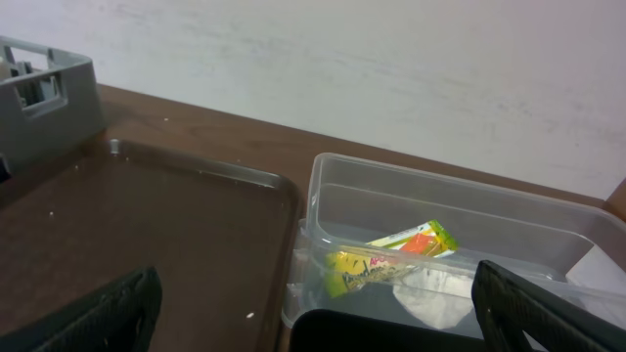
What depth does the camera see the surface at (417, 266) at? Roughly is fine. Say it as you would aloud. Twenty-four centimetres.
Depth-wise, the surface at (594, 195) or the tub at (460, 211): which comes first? The tub at (460, 211).
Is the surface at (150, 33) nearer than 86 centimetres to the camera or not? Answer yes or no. Yes.
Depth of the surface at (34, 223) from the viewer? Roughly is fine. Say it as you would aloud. Thirty centimetres.
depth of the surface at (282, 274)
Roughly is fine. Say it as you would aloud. Thirty centimetres.
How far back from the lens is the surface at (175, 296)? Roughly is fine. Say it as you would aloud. Twenty-six centimetres.
